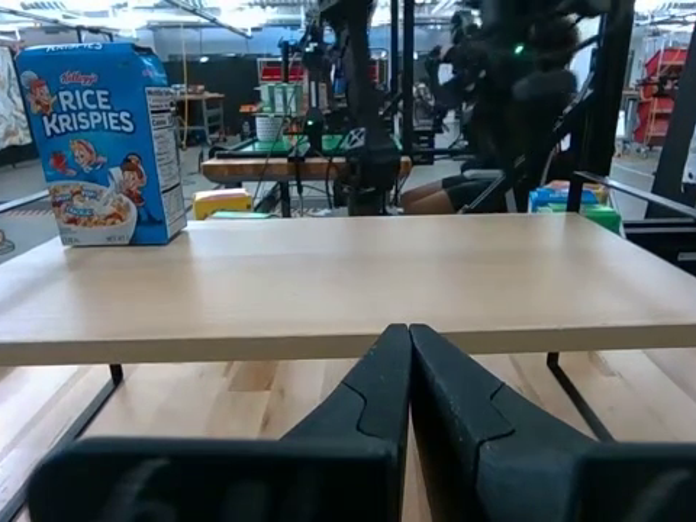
Does the camera see point (268,432) from a shorter distance than point (450,464)? Return a boolean. false
Which object, point (97,290) or point (70,258), has more distance to the camera? point (70,258)
Can you measure point (622,412) to point (97,290) in cm? approximately 36.6 centimeters
